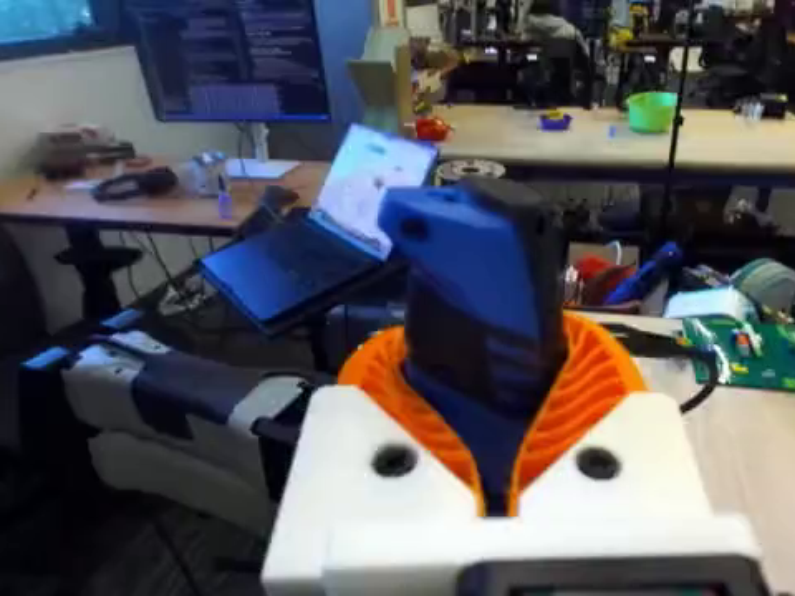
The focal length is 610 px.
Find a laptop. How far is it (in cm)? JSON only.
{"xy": [280, 273], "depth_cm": 105.0}
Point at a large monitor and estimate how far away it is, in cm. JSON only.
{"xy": [229, 50], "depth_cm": 178.2}
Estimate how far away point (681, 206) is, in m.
2.586
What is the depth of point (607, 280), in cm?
117.5
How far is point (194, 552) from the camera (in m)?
1.568
